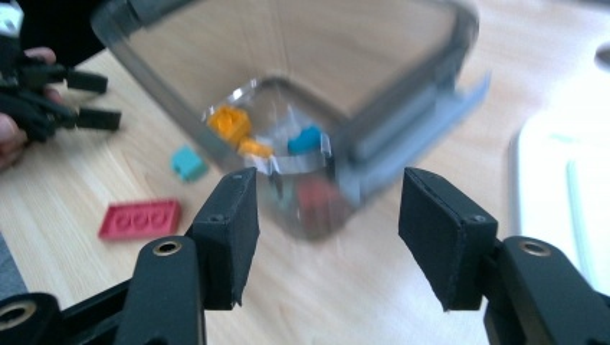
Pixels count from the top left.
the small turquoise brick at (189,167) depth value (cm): 28.2
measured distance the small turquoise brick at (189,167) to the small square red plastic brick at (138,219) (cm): 6.0
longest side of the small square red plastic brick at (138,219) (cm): 6.6
